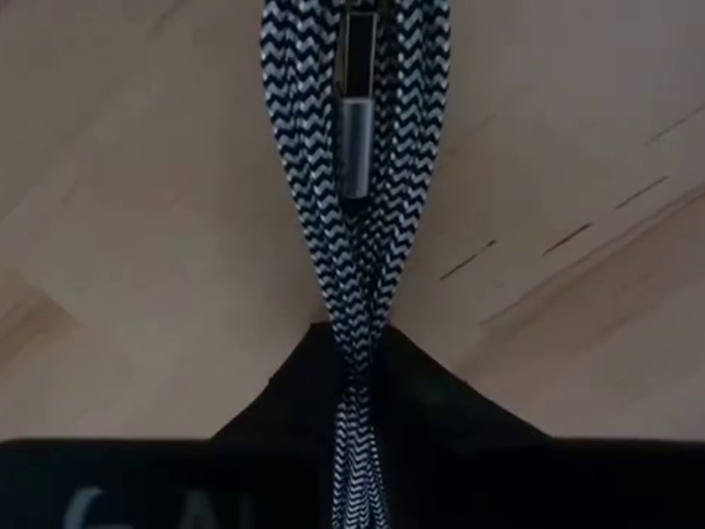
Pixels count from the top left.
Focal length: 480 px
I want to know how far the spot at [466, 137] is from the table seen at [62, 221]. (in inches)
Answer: 2.8 in
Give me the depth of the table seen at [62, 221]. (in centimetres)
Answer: 7.9 cm from the camera.
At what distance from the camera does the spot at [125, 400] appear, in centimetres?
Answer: Estimated at 9.8 cm.
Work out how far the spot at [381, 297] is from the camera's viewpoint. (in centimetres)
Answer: About 8.5 cm.
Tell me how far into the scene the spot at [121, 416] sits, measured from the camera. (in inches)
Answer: That's 4.0 in.
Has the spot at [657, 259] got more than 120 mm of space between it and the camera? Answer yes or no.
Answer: No
